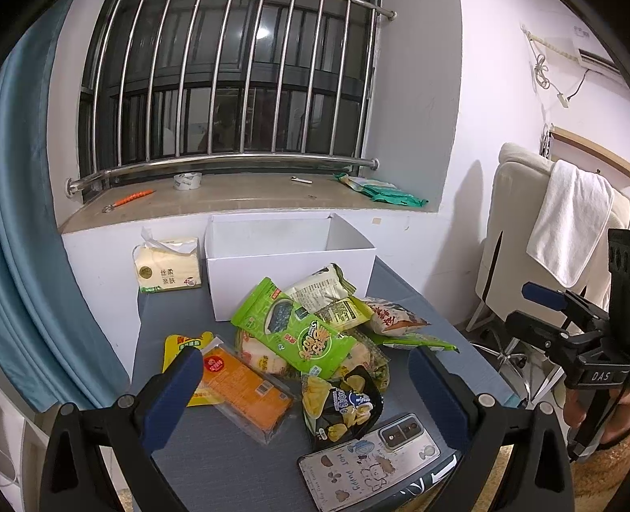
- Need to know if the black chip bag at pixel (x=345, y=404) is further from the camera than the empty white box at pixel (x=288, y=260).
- no
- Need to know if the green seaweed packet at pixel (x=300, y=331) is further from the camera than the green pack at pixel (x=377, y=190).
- no
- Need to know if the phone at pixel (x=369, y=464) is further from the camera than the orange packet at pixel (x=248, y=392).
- no
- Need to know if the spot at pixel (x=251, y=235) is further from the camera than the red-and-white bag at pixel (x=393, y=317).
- yes
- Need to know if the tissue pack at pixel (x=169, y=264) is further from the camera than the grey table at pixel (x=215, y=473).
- yes
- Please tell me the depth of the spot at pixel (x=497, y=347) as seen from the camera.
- I'd estimate 106.3 centimeters.
